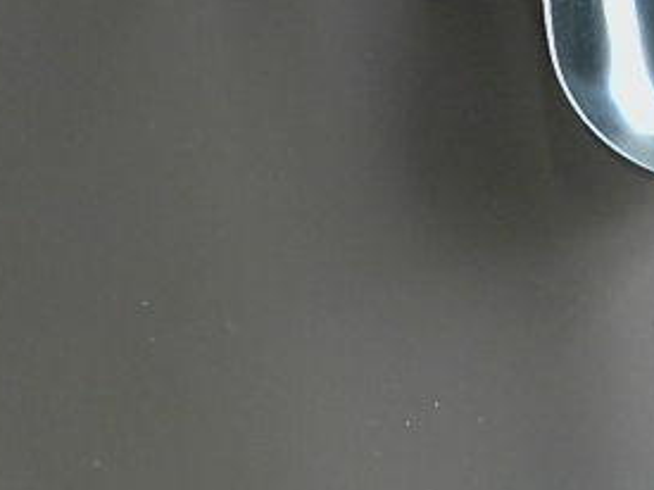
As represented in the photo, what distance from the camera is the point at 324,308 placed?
14.39 inches

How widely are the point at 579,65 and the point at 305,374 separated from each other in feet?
0.439

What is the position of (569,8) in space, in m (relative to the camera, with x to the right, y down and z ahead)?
(0.073, -0.071, 0.323)

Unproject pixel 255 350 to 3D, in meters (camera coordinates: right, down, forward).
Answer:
(-0.023, 0.034, 0.367)

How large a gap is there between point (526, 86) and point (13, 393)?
0.196 metres

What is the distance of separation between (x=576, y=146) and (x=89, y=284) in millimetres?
166

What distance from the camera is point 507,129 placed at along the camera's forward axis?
359 millimetres

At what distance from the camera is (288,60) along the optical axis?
1.182 feet

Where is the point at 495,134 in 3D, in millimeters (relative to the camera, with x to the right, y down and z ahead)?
(56, -36, 359)

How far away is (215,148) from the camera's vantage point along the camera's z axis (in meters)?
0.363

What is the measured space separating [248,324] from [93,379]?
5.3 cm

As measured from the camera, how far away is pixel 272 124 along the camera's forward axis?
362 mm

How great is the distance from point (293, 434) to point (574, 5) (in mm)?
164

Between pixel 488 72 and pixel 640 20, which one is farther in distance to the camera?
pixel 488 72

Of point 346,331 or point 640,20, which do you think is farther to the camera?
point 346,331

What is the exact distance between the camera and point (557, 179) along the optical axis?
14.16 inches

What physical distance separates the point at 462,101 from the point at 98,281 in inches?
5.25

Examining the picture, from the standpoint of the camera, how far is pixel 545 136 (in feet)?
1.177

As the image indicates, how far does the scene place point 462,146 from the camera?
36.0 centimetres

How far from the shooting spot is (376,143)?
0.361 metres
